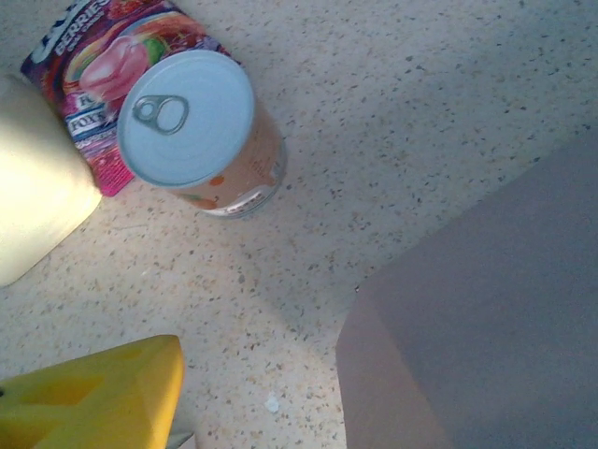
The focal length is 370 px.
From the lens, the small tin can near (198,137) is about 17.8 centimetres away.
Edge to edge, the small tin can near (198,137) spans 7.0 centimetres.
